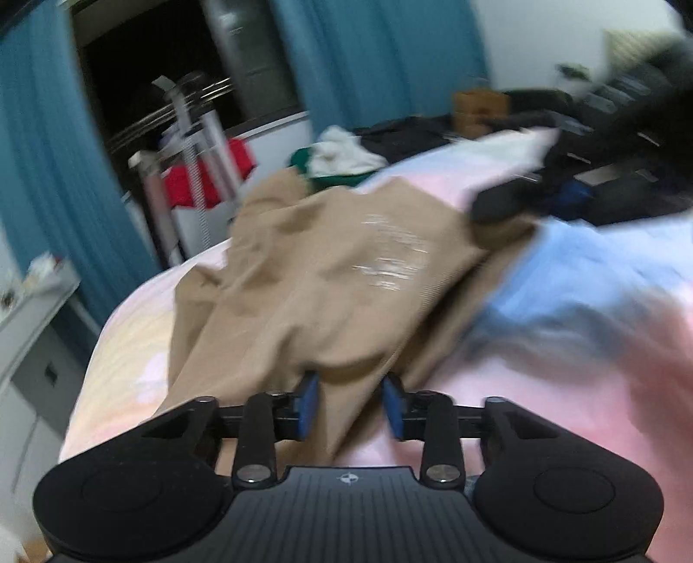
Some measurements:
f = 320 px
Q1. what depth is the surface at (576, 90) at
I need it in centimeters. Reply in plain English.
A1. In camera coordinates, the surface at (576, 90) has a depth of 116.3 centimeters.

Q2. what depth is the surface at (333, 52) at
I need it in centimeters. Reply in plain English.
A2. In camera coordinates, the surface at (333, 52) has a depth of 138.8 centimeters.

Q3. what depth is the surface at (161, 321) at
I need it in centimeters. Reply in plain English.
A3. In camera coordinates, the surface at (161, 321) has a depth of 38.8 centimeters.

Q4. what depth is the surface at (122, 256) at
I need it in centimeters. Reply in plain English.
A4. In camera coordinates, the surface at (122, 256) has a depth of 149.3 centimeters.

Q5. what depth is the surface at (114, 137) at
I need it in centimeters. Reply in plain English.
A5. In camera coordinates, the surface at (114, 137) has a depth of 152.4 centimeters.

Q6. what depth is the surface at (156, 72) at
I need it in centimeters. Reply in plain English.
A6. In camera coordinates, the surface at (156, 72) has a depth of 141.0 centimeters.

